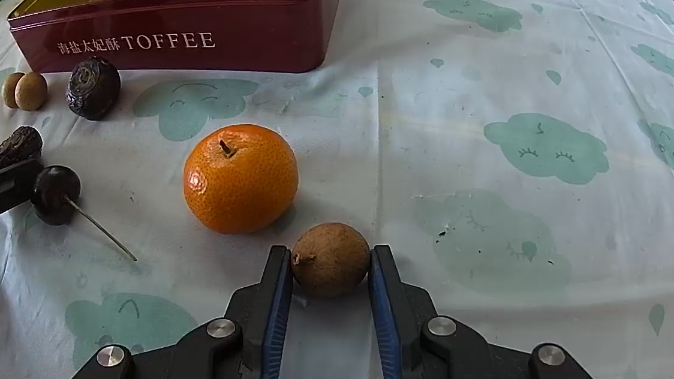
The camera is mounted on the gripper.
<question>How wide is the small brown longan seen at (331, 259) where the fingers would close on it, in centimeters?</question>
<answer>2.4 centimeters</answer>
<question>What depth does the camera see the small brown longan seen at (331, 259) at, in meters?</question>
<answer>0.109 meters</answer>
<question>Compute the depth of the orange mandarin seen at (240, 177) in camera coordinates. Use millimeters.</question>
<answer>117 millimeters</answer>
